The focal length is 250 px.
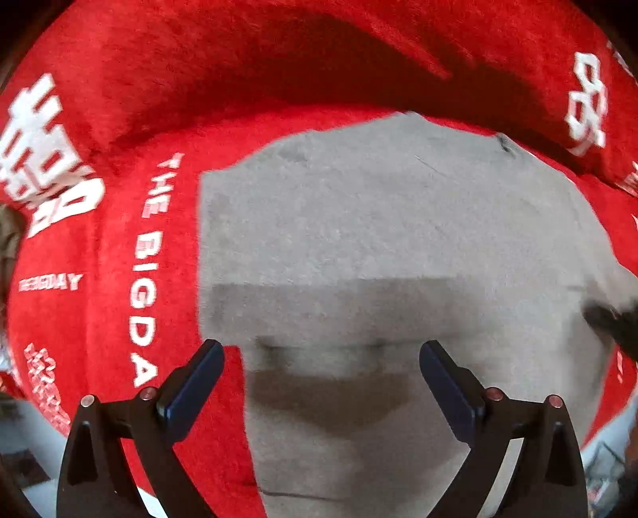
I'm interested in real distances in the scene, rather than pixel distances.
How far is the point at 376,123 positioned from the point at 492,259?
177 millimetres

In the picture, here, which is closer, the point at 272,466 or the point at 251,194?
the point at 272,466

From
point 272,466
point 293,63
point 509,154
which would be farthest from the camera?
point 509,154

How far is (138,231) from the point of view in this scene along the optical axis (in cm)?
22.4

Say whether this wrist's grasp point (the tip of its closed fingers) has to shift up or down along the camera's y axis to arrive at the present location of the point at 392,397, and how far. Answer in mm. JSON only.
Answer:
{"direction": "down", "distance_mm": 55}

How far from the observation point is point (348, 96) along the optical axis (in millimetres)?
223

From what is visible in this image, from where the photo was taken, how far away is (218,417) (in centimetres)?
16.6

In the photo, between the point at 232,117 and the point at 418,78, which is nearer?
the point at 418,78

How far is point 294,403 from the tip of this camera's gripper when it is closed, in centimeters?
6.8

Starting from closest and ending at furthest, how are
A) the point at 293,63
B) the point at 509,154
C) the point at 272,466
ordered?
the point at 272,466, the point at 293,63, the point at 509,154

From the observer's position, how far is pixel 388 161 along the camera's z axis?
20.6 cm

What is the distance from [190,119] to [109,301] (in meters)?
0.24

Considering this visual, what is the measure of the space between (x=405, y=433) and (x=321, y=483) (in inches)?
3.05

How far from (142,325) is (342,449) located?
209 millimetres

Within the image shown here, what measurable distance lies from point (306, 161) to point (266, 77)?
108mm

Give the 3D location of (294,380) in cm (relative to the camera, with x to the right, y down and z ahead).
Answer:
(-1.9, 7.7, 16.1)

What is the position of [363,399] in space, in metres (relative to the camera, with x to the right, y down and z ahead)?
(0.030, 0.090, 0.155)

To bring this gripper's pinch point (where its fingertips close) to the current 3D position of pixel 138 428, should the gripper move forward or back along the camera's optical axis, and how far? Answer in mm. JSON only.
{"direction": "back", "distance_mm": 83}

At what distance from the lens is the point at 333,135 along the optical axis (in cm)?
21.7

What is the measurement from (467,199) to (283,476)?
0.29 metres

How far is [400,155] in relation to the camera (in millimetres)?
208

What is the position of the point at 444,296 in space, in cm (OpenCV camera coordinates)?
(9.5, 1.9, 17.1)

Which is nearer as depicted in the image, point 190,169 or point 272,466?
point 272,466

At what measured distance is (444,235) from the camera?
185 millimetres

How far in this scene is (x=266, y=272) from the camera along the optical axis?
0.18 meters

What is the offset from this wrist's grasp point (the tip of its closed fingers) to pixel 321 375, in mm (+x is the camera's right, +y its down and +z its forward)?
(1, 37, 30)

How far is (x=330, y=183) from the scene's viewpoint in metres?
0.20
